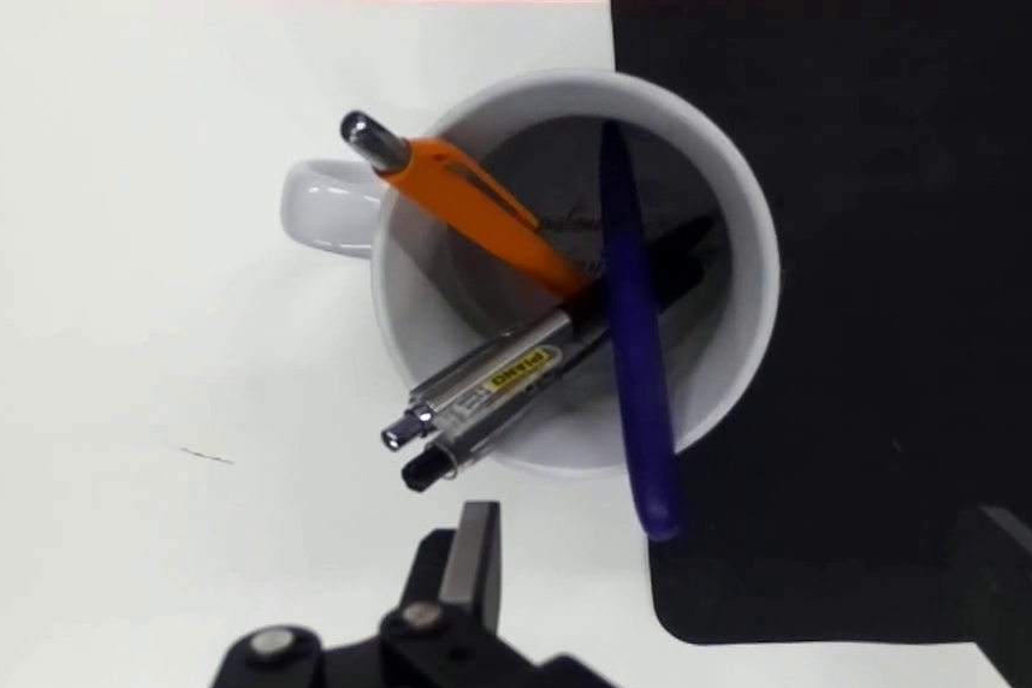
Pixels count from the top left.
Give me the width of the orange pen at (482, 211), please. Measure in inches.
0.6 in
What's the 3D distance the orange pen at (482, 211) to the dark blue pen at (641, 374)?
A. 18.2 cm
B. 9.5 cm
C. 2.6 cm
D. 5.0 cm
D
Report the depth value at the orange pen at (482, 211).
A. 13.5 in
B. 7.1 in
B
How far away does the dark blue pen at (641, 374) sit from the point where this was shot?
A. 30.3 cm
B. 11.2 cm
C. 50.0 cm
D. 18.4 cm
D
